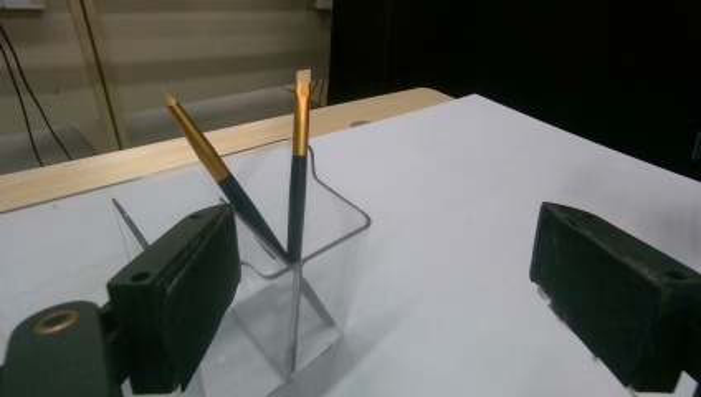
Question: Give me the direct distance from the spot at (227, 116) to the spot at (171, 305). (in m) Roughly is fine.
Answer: Roughly 1.89m

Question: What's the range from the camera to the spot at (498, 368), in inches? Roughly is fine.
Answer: Roughly 8in

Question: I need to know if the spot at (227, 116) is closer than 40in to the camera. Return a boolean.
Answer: False

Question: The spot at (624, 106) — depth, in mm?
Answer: Roughly 1047mm

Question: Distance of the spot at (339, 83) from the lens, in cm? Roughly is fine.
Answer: Roughly 148cm

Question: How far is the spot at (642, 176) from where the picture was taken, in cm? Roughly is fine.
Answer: Roughly 45cm

